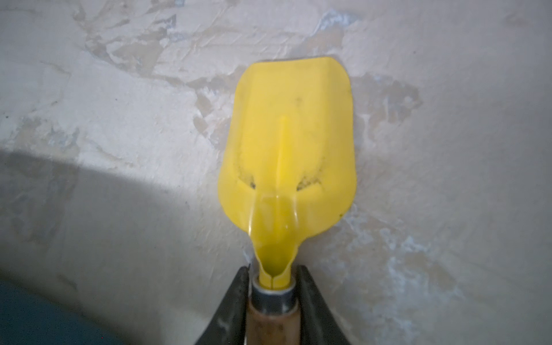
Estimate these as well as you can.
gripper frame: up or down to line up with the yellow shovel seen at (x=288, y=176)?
To aim directly at the yellow shovel seen at (x=288, y=176), the end effector must shift, in its own frame, up.
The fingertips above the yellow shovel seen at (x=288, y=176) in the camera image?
No.
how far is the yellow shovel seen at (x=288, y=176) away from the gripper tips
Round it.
The yellow shovel seen at (x=288, y=176) sits 5 cm from the gripper's fingertips.
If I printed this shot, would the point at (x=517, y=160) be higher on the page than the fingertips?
Yes.
